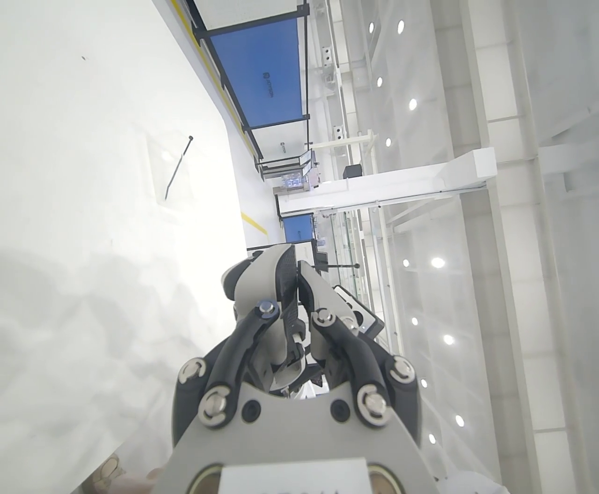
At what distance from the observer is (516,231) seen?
258.4cm

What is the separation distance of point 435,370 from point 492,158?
144.42 inches

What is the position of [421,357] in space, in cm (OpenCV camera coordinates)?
(258.0, 197.0, 434.7)

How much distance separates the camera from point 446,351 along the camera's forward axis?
12.246 feet

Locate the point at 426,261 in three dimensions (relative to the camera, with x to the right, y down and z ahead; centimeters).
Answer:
(246.9, -0.6, 401.1)

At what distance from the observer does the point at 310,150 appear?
3534 mm

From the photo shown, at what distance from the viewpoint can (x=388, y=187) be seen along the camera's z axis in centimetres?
352.9

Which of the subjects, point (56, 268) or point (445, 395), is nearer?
point (56, 268)

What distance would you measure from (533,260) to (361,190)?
2460 millimetres

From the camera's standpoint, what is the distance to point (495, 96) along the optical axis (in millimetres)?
2445

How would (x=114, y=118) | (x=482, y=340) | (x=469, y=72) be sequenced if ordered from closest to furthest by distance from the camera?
(x=114, y=118), (x=469, y=72), (x=482, y=340)

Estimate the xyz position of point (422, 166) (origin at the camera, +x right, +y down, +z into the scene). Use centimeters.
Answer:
(213.7, -162.4, 356.6)

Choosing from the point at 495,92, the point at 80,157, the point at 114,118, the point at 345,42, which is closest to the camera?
the point at 80,157

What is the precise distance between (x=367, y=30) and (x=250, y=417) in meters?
6.522

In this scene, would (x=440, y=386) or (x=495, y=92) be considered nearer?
(x=495, y=92)

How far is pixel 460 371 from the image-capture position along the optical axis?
3.502 metres

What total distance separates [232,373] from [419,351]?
17.522ft

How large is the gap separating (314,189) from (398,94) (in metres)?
2.207

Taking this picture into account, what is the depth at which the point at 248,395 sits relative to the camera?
0.065m

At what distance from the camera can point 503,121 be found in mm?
2464

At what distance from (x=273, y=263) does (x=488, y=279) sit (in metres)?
4.084

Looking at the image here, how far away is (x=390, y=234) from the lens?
16.154 feet

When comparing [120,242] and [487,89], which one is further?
[487,89]
